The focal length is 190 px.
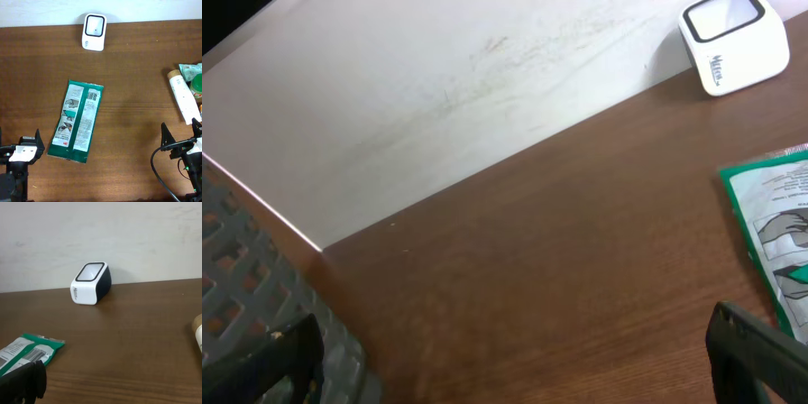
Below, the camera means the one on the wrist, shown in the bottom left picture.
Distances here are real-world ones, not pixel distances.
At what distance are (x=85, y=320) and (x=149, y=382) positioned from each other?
256 millimetres

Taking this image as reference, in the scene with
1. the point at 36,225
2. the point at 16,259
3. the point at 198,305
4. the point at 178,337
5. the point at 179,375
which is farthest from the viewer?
the point at 16,259

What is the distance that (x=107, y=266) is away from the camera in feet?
1.936

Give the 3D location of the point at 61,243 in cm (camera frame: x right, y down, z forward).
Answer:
(-12.6, -19.5, 66.5)

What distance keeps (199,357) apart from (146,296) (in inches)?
10.40

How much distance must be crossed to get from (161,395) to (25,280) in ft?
2.219

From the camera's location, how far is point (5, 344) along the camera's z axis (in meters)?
0.497

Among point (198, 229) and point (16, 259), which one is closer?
point (198, 229)

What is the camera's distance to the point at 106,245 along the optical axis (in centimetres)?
61.5

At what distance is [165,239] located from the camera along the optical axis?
21.45 inches

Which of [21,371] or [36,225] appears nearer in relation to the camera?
[21,371]

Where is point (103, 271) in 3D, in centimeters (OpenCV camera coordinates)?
(1.0, -9.1, 57.3)

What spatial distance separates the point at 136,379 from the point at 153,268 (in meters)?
0.395

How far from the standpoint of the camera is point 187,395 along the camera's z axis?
0.249 metres

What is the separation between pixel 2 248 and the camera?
751 mm

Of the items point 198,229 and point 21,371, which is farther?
point 198,229

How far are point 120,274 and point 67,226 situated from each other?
222mm

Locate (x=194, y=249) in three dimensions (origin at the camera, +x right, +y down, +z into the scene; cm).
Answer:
(27.3, -15.8, 53.1)

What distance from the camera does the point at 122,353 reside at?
36.0 centimetres

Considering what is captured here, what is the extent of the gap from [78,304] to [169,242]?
0.326 meters

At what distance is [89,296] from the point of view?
1.831ft

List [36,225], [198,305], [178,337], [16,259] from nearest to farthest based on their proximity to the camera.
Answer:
[178,337] < [198,305] < [36,225] < [16,259]

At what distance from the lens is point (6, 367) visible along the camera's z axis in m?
0.395
